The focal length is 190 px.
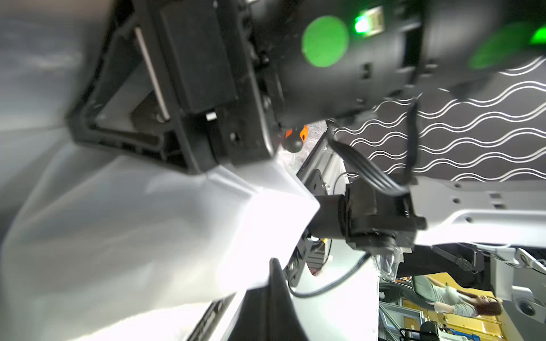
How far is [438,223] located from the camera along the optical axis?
20.5 centimetres

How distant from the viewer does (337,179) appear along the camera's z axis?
1.593 ft

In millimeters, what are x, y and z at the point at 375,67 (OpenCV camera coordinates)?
(40, -33, 72)

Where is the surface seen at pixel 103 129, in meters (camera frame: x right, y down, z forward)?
(-0.080, -0.014, 0.092)

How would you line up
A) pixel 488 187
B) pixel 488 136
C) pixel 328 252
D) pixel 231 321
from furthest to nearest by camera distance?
pixel 488 136 > pixel 328 252 > pixel 488 187 > pixel 231 321

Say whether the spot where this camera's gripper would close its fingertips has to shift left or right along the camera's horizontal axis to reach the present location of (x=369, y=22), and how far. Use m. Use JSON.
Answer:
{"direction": "right", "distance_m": 0.035}

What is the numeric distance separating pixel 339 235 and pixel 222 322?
0.573 ft

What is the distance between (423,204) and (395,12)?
0.726 feet

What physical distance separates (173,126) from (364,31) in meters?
0.074

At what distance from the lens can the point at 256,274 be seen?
0.081m

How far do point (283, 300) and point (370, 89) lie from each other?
83 mm

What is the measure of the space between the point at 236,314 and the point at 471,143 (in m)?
0.551

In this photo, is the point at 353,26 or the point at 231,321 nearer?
the point at 353,26

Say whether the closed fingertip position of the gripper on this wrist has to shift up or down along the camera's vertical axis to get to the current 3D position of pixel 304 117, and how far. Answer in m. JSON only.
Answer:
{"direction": "up", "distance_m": 0.070}

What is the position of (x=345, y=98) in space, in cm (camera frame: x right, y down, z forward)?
(3.2, -2.5, 8.1)

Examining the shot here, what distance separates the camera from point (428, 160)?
458mm

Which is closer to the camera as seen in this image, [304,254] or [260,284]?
[260,284]

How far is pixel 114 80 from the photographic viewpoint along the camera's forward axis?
3.37 inches

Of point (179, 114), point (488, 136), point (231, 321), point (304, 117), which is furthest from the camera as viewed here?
point (488, 136)

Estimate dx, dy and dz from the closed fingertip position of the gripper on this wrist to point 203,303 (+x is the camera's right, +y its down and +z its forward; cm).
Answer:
(-5.5, 6.2, 6.6)

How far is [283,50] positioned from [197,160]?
1.97 inches

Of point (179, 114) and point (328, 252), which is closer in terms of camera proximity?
point (179, 114)

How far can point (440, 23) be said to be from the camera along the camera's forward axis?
66mm

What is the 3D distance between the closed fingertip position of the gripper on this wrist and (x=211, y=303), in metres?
0.110

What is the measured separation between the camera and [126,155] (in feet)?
0.285

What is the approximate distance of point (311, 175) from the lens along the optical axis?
370 millimetres

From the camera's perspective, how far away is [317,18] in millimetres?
67
